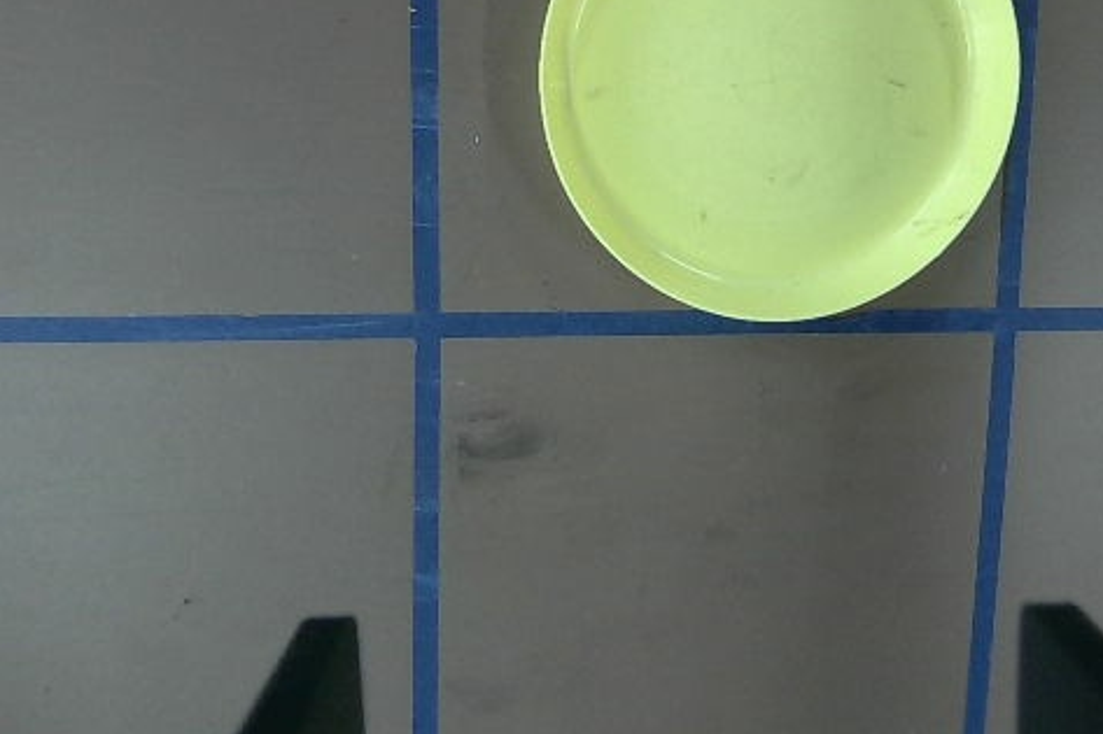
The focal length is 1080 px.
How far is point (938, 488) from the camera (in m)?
0.456
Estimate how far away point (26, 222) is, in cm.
39.5
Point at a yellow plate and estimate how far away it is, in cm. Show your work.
Position in the image: (777, 71)
Opposite edges: (542, 71), (1017, 71)
Apparent span = 1017 - 542 = 475 px
Physical span ≈ 18.5 cm
Distance = focal length · physical span / apparent span = 1080 · 18.5 / 475 = 42.1 cm
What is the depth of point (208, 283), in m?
0.406
